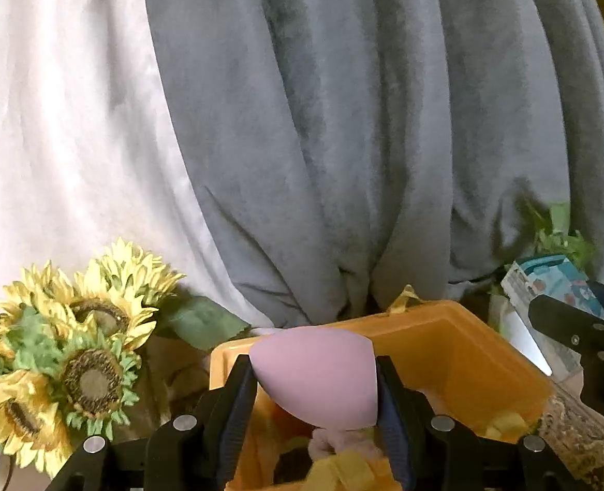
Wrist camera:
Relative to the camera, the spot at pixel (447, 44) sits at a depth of 36.1 centimeters.
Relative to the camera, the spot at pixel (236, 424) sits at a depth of 8.1 centimeters.
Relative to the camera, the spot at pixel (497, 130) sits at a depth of 35.7 centimeters.
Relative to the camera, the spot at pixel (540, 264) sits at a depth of 14.2 centimeters.
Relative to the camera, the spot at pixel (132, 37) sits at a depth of 30.8 centimeters.
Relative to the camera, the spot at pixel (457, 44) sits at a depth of 35.0 centimeters.
